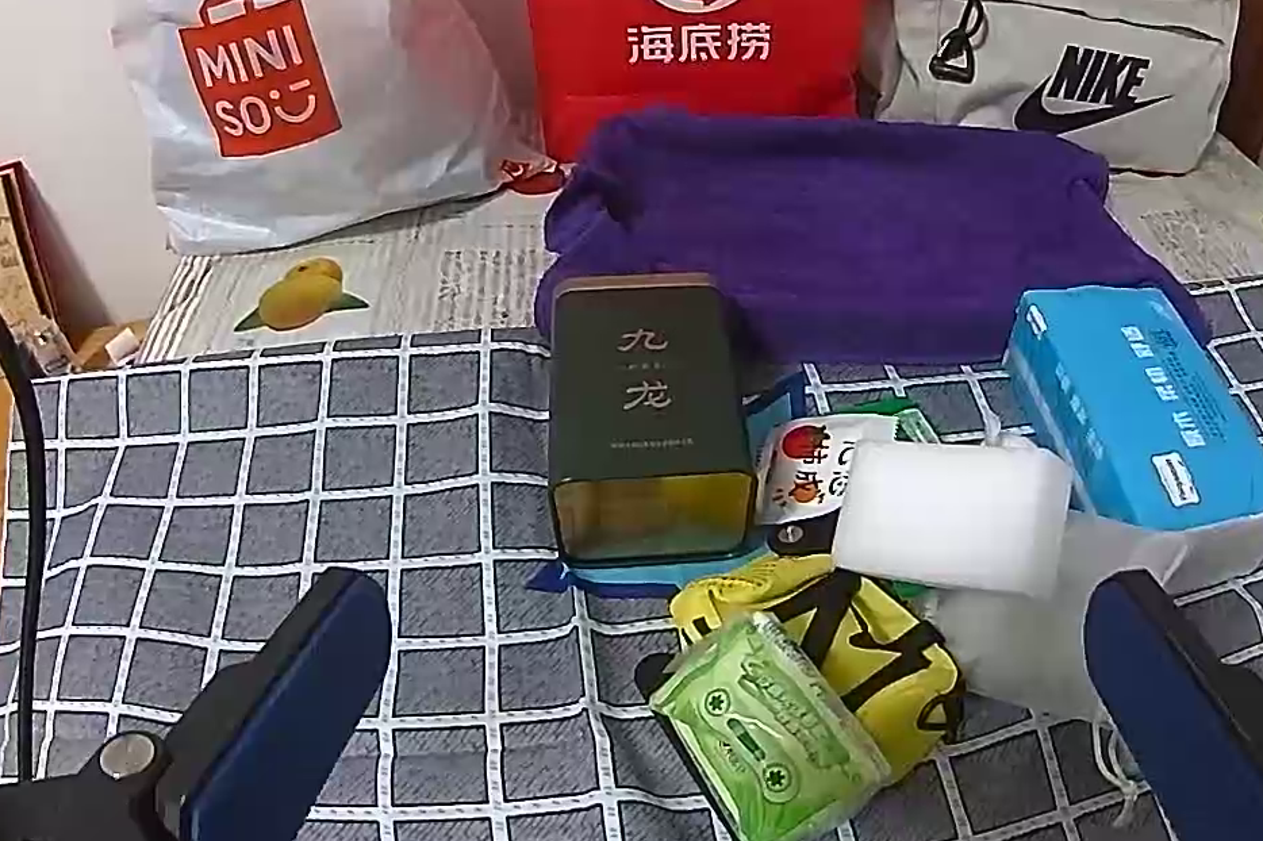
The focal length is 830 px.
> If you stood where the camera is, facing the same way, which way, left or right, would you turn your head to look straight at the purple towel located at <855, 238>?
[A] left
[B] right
[B] right
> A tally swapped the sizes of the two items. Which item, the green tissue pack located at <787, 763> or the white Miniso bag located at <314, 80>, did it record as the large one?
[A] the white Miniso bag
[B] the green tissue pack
[B] the green tissue pack
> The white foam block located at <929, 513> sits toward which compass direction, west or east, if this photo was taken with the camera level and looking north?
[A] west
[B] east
[B] east
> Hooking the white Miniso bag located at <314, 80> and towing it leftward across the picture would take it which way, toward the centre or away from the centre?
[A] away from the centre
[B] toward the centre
[A] away from the centre
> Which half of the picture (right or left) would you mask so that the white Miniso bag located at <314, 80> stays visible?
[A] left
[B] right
[B] right
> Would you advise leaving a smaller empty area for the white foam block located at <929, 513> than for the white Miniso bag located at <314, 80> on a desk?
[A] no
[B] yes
[B] yes
